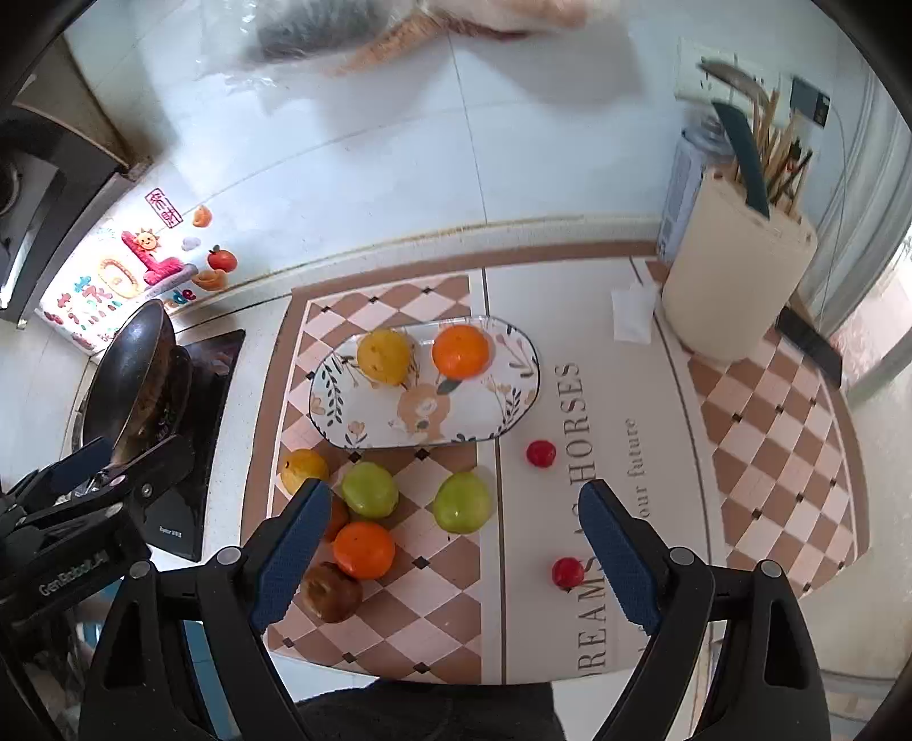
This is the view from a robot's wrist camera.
Q1. Tell me the width of the lemon at column 385, row 353 in the real world.
A: 6.2 cm B: 10.6 cm
A1. A

Q2. closer one? the lemon at column 385, row 353 / the green fruit at column 369, row 487
A: the lemon B: the green fruit
A2. B

